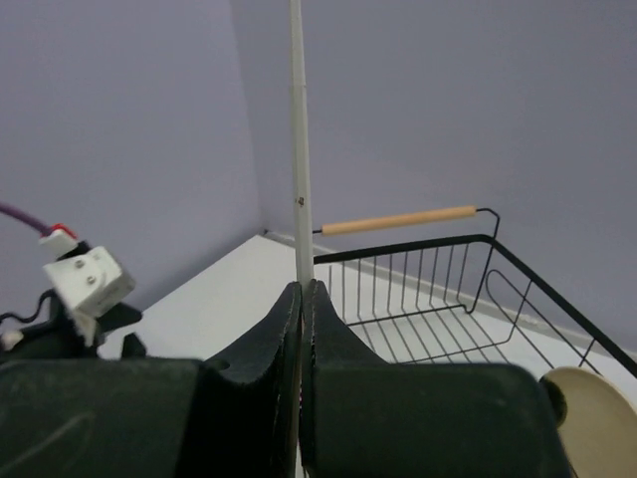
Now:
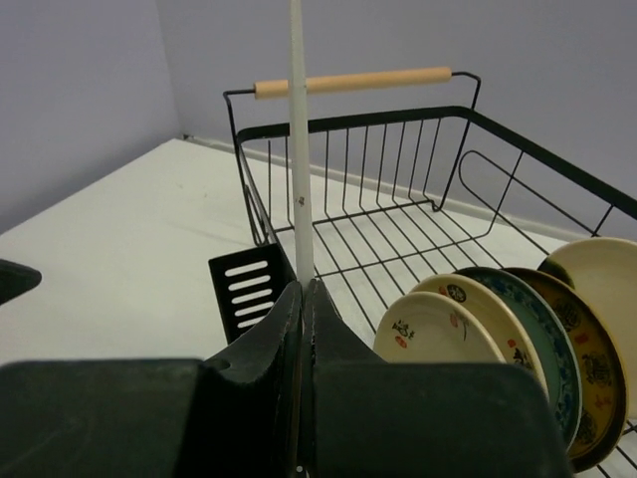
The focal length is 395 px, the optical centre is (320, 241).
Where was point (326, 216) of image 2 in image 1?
[374, 316]
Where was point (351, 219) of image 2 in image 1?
[393, 320]
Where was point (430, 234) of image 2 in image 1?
[458, 338]
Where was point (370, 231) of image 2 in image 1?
[408, 331]
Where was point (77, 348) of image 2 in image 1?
hidden
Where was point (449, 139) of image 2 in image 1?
[477, 258]
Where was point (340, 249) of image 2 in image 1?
[382, 346]
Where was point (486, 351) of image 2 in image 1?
hidden
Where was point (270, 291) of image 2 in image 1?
hidden
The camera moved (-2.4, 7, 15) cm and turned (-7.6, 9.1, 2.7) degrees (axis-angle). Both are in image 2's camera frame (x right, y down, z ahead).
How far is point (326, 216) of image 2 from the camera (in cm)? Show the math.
In image 1: (374, 316)
Lens distortion: small
With the camera's turn undone = (374, 316) rotated by (7.6, -9.1, -2.7) degrees = (313, 261)
Disparity in y = 261 - 216 = 45 px
Pixels from centre = 261 - 241 = 20 px
Depth = (focal length * move down - pixels from centre * move ahead) / disparity = (395 * 7 - 20 * 15) / 45 = (2765 - 300) / 45 = 2465 / 45 = 54.8 cm
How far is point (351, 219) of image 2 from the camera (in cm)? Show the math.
In image 1: (393, 320)
Lens distortion: small
With the camera's turn undone = (393, 320) rotated by (7.6, -9.1, -2.7) degrees = (331, 264)
Disparity in y = 264 - 219 = 45 px
Pixels from centre = 264 - 241 = 23 px
Depth = (focal length * move down - pixels from centre * move ahead) / disparity = (395 * 7 - 23 * 15) / 45 = (2765 - 345) / 45 = 2420 / 45 = 53.8 cm
